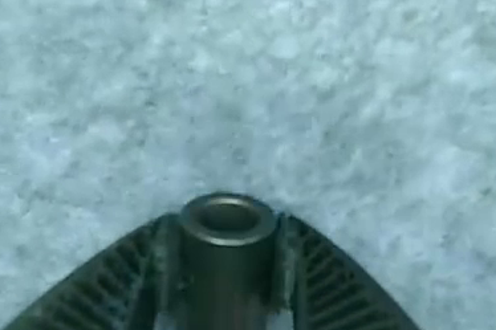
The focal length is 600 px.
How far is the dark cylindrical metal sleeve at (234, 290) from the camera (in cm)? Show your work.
Real span ≈ 1.7 cm
Endpoints: (181, 288), (270, 293)
Span in pixels = √((270 − 181)² + (293 − 288)²) = 89 px
Distance = focal length × real span ÷ span in pixels = 600 × 1.7 ÷ 89 = 11.5 cm
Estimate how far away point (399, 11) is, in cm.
10.1
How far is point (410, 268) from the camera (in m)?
0.122
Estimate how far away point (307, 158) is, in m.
0.112
